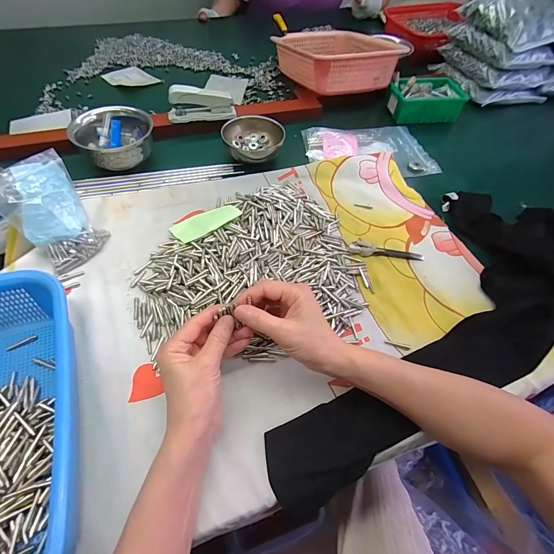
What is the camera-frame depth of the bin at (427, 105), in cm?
69.2
